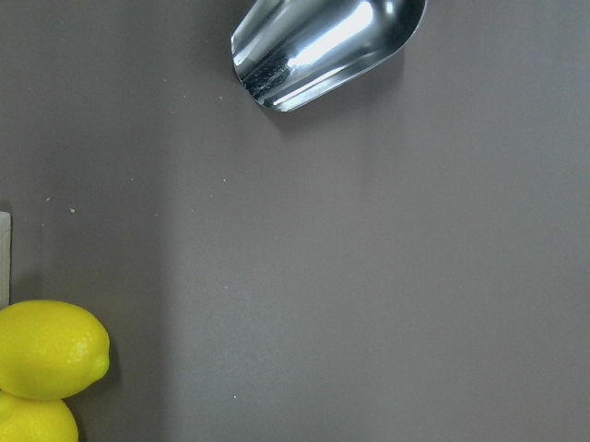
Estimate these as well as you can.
Can you measure the polished steel scoop at pixel x=323, y=46 to the surface at x=409, y=322? Use cm. No need to be exact. Reply in plain English.
My estimate is 23 centimeters.

How far is it from the surface at x=227, y=151 over to the surface at x=239, y=110? Use cm. No need to be exact. Reply in plain English.
They're about 3 centimeters apart.

How far back from the lens is the surface at x=239, y=110? Use cm. No need to be exact. Reply in plain English.
About 33 centimeters.

Can you estimate how far the surface at x=481, y=314 is from the surface at x=231, y=92? Use cm. No need to be exact. Reply in plain English.
I'd say 28 centimeters.

need distance the surface at x=470, y=424 to the surface at x=446, y=223
Use cm. No need to be exact. Reply in plain English.
It comes to 18 centimeters.

Which of these is closer to the viewer: the polished steel scoop at pixel x=323, y=46 or the surface at x=470, y=424? Reply in plain English.
I'd say the polished steel scoop at pixel x=323, y=46.

How much distance separates the camera from the surface at x=227, y=151? Use cm. No need to be exact. Reply in plain English.
Depth: 33 centimeters.

